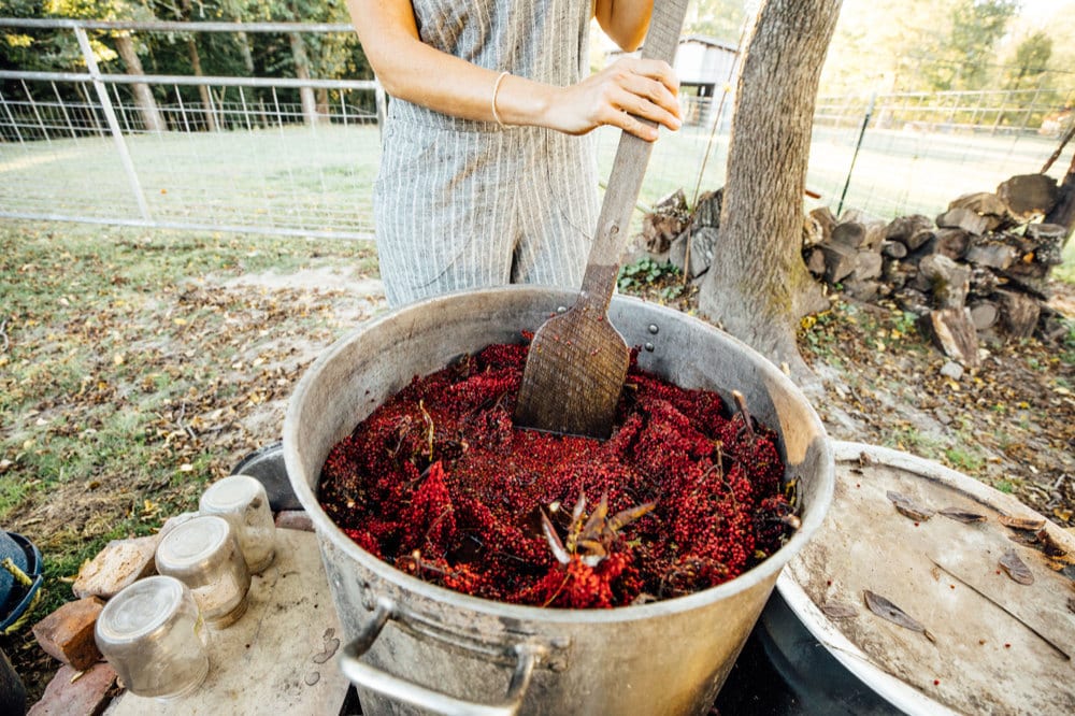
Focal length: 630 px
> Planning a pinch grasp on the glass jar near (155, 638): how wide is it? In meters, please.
0.099 meters
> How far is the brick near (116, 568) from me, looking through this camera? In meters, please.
0.728 meters
